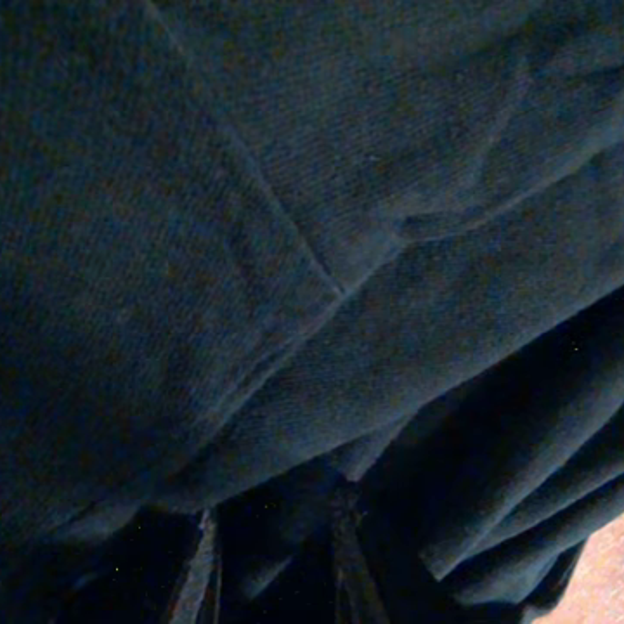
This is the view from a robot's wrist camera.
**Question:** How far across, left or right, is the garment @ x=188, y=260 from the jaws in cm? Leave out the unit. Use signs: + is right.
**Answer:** -1.0

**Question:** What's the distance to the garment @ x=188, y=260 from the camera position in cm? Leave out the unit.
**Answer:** 6.7

